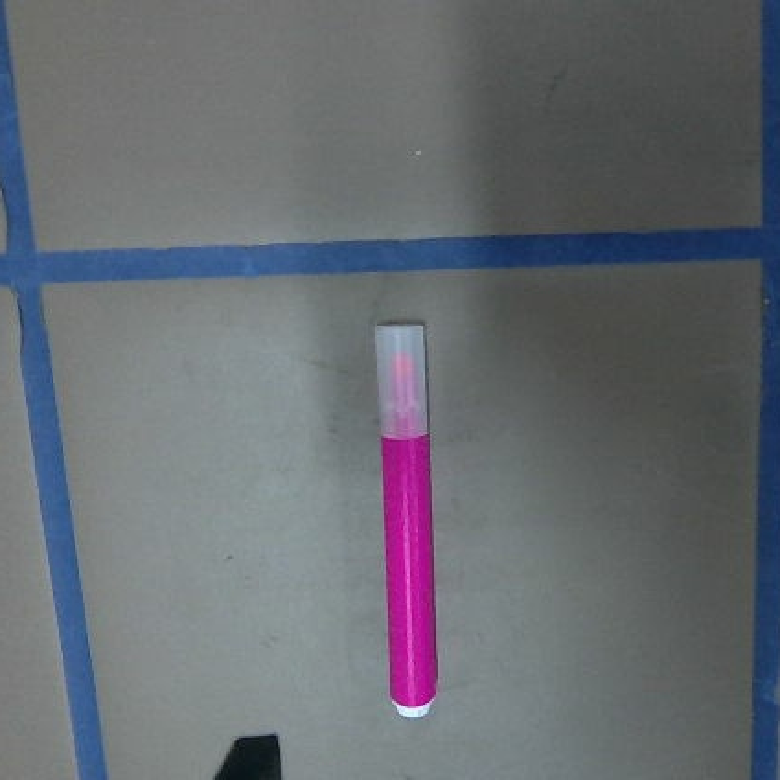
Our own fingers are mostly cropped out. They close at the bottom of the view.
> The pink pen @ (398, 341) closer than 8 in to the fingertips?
Yes
